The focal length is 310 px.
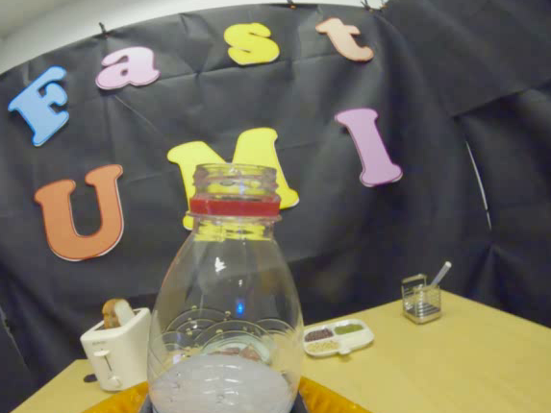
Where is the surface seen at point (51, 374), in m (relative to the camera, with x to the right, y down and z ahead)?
(-0.755, 0.647, 0.698)

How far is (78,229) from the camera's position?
82.0 cm

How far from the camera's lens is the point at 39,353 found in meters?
0.704

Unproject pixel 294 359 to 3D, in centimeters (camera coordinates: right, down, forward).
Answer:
(0.9, 6.1, 9.7)

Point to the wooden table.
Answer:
[458,393]

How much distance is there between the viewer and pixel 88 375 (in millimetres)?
597

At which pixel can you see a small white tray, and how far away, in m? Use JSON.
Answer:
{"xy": [338, 337], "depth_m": 0.649}

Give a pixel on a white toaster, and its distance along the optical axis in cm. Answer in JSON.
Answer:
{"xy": [116, 349], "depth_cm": 52.6}

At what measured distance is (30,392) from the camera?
603 mm

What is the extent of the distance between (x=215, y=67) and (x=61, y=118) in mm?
592

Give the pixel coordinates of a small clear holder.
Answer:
(418, 299)

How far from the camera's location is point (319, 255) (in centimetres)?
91.5

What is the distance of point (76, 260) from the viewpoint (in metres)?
0.804

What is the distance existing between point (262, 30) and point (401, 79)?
1.912 feet

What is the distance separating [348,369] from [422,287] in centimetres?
31.9

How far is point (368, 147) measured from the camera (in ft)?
3.242

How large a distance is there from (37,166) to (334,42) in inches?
49.07

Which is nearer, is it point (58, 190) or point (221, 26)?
point (58, 190)

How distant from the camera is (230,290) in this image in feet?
0.302

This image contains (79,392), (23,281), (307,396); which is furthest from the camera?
(23,281)

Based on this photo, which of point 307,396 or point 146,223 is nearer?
point 307,396
